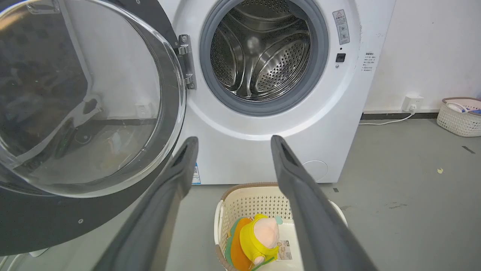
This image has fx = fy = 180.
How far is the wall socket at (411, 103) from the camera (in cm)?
109.0
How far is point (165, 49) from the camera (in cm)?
29.7
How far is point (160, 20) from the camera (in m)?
0.361
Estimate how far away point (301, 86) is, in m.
0.526
